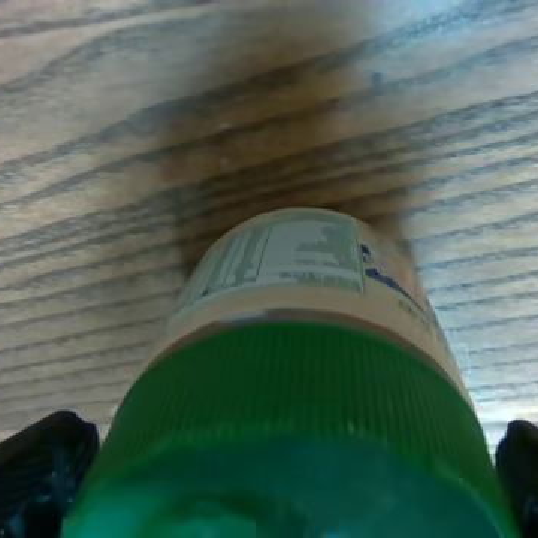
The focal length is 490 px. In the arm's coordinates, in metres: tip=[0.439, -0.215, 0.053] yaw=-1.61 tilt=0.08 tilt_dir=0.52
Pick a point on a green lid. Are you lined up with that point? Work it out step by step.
Green lid: pixel (292, 404)
Where the gripper would land: (298, 315)
Gap right in the picture ≈ 0.002 m
Gap up in the picture ≈ 0.028 m (measured parallel to the ground, though from here the point appears below the landing spot)
Picture right, in the arm's axes = (cos(yaw), sin(yaw)) = (cos(-1.61), sin(-1.61)) = (-0.039, -0.999)
Picture up, in the arm's axes = (-sin(yaw), cos(yaw)) = (0.999, -0.039)
Move = gap right × picture right + gap up × picture up = 0.002 × (-0.039, -0.999) + 0.028 × (0.999, -0.039) = (0.028, -0.003) m
New position = tip + move = (0.439, -0.215) + (0.028, -0.003) = (0.467, -0.218) m
Distance to move = √(0.028² + (-0.003)²) = 0.028 m
Lined up (within 0.02 m)? 0.028 ≥ 0.02, so no
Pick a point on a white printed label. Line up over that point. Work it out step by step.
White printed label: pixel (289, 259)
Where the gripper would land: (298, 315)
Gap right in the picture ≈ -0.001 m
Gap up in the picture ≈ 0.032 m
Picture right, in the arm's axes = (cos(yaw), sin(yaw)) = (cos(-1.61), sin(-1.61)) = (-0.039, -0.999)
Picture up, in the arm's axes = (-sin(yaw), cos(yaw)) = (0.999, -0.039)
Move = gap right × picture right + gap up × picture up = -0.001 × (-0.039, -0.999) + 0.032 × (0.999, -0.039) = (0.032, 0.000) m
New position = tip + move = (0.439, -0.215) + (0.032, 0.000) = (0.471, -0.215) m
Distance to move = √(0.032² + 0.000²) = 0.032 m
Lined up before the move (within 0.02 m)? 0.032 ≥ 0.02, so no
